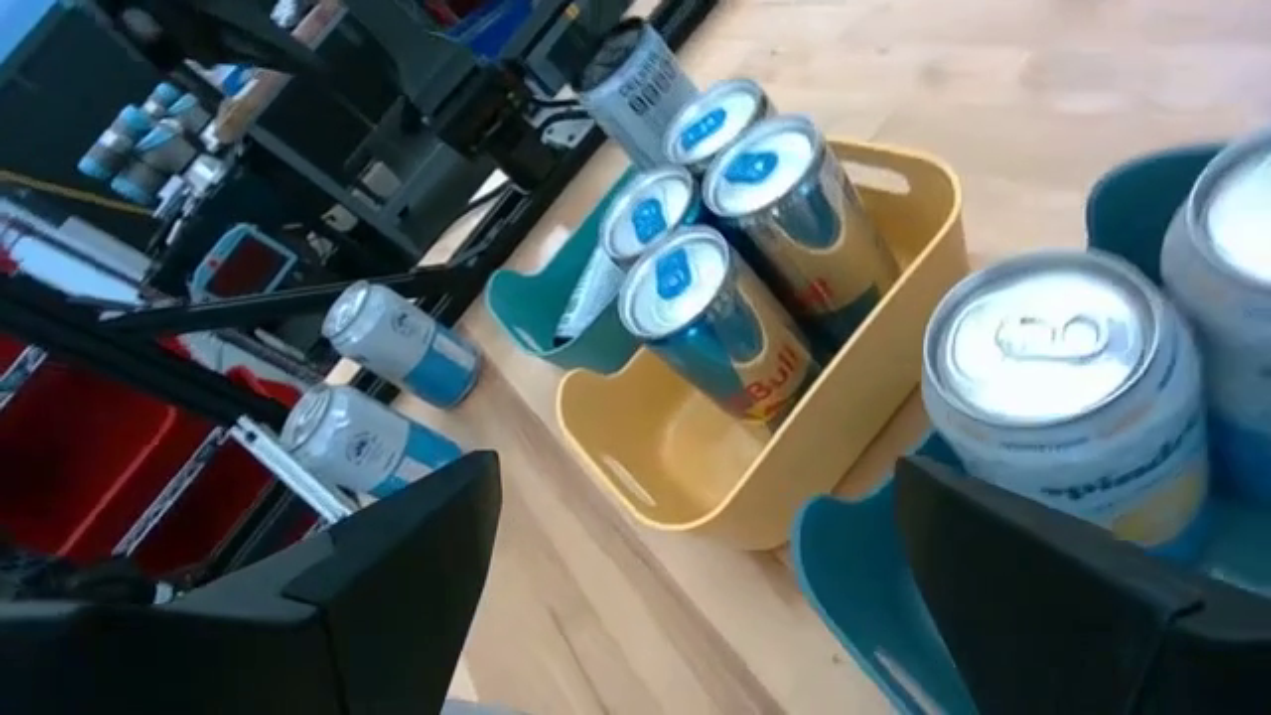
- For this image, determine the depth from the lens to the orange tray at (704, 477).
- about 365 mm
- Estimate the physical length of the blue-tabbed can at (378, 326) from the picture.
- about 130 mm
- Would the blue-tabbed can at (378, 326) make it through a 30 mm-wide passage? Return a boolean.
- false
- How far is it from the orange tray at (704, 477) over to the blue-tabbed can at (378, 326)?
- about 294 mm
